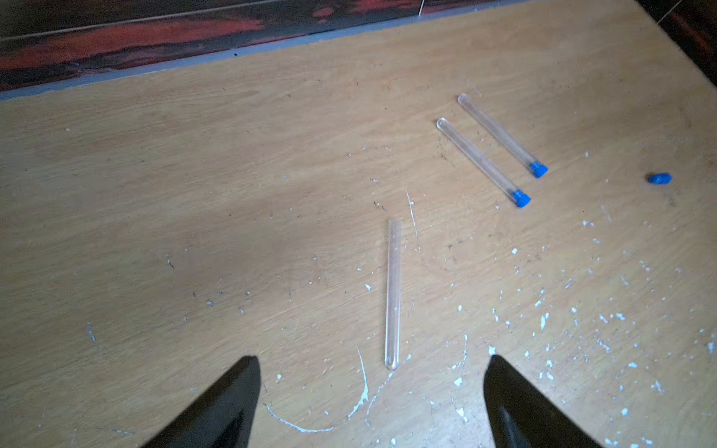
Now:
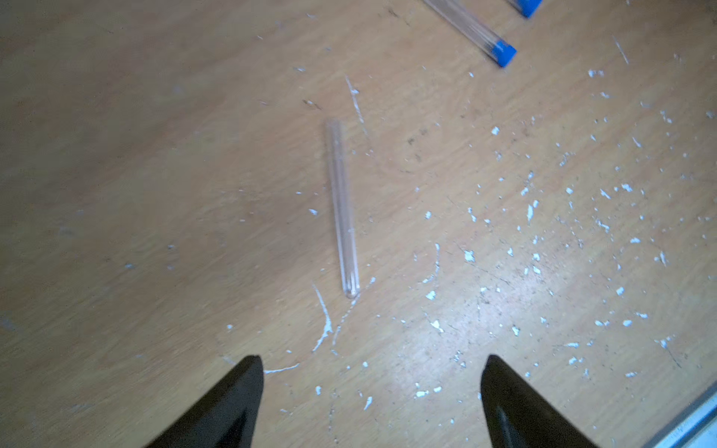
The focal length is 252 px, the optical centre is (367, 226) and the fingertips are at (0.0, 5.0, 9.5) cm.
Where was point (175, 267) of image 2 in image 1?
[246, 311]
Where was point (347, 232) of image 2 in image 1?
[393, 310]
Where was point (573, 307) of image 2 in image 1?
[584, 419]
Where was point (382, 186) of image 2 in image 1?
[424, 277]
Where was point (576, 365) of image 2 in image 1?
out of view
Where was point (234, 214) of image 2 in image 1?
[305, 277]
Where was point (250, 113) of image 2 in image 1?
[333, 203]
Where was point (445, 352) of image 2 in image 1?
[468, 443]
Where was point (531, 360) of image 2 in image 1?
out of view
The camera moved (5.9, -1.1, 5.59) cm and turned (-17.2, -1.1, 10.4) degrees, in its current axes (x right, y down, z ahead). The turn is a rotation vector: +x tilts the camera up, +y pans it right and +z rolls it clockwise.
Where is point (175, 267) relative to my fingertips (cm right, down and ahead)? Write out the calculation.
Same point in image 1: (246, 311)
Lens distortion: small
Corrected for the turn = (246, 311) rotated by (17.2, 1.1, -10.4) degrees = (269, 251)
Shift in x = 269 - 175 = 94 px
Pixels from centre = 269 - 367 = -98 px
Depth = (focal length * move right - pixels from centre * move ahead) / shift = (252 * 5.9 - (-98) * 5.59) / 94 = (1486.8 - (-547.82)) / 94 = 2034.62 / 94 = 21.6 cm
Right of the camera ≈ -16.5 cm
Down from the camera ≈ 3.3 cm
Offset = (right, down, depth) - fingertips = (-16.5, 3.3, 21.6) - (0.0, 5.0, 9.5) = (-16.5, -1.7, 12.1) cm
Would closing now pinch that exact spot? no
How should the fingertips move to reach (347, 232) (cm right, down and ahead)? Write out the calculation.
Same point in image 1: (393, 310)
Lens distortion: small
Corrected for the turn = (393, 310) rotated by (17.2, 1.1, -10.4) degrees = (404, 226)
Shift in x = 404 - 347 = 57 px
Pixels from centre = 404 - 367 = 37 px
Depth = (focal length * move right - pixels from centre * move ahead) / shift = (252 * 5.9 - 37 * 5.59) / 57 = (1486.8 - 206.83) / 57 = 1279.97 / 57 = 22.5 cm
Right of the camera = (x - centre x) * depth / focal length = (347 - 367) * 22.5 / 252 = -1.8 cm
Down from the camera = (y - centre y) * depth / focal length = (232 - 226) * 22.5 / 252 = 0.5 cm
Offset = (right, down, depth) - fingertips = (-1.8, 0.5, 22.5) - (0.0, 5.0, 9.5) = (-1.8, -4.5, 13.0) cm
Would closing now pinch that exact spot? no
